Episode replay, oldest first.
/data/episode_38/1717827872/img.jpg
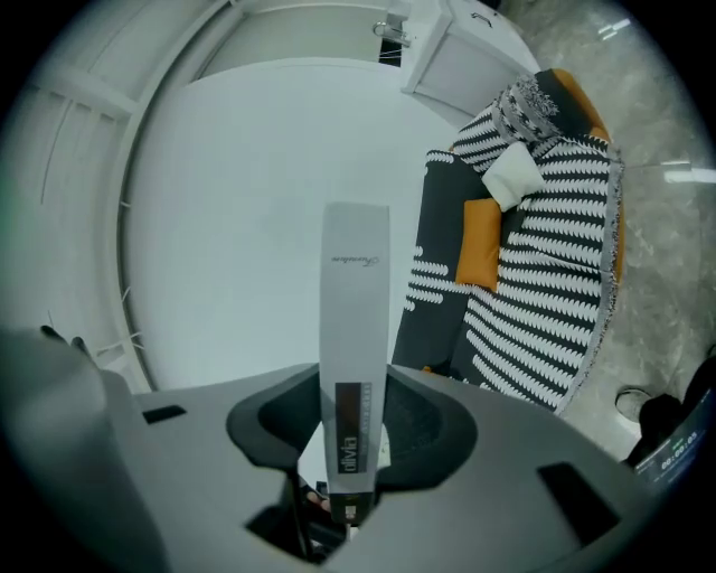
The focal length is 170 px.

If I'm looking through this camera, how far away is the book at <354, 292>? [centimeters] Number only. 8.8
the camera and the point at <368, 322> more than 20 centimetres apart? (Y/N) N
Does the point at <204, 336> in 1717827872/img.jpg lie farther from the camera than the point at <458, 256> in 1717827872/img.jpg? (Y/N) Y
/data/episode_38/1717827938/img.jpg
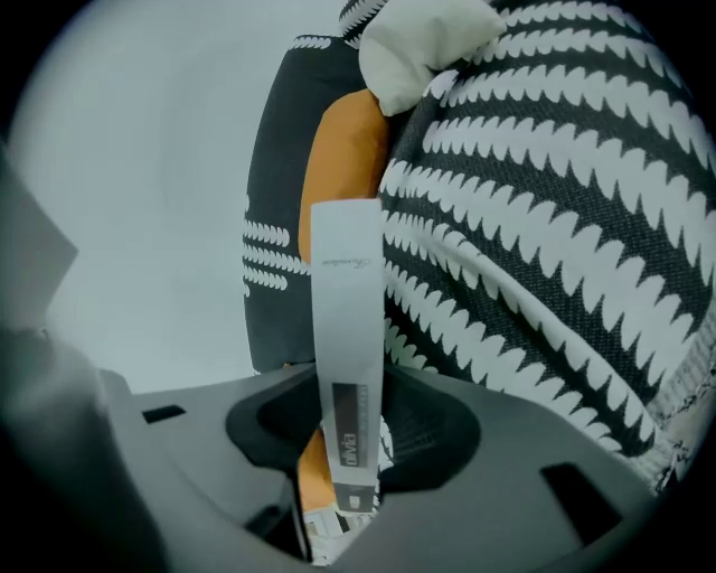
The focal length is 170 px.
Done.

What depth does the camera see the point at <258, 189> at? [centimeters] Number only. 37.2
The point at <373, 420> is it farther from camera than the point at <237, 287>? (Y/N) N
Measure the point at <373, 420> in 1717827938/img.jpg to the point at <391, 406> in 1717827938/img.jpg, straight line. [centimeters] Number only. 1.3
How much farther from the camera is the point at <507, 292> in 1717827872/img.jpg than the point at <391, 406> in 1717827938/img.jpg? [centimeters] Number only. 44.0
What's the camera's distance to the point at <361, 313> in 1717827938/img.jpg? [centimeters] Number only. 8.0
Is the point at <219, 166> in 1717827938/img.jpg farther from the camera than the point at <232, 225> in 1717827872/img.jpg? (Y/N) N
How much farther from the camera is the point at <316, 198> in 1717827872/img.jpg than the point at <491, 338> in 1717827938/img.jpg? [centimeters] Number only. 63.7
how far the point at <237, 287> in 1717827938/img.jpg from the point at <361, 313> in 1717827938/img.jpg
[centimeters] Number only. 62.3
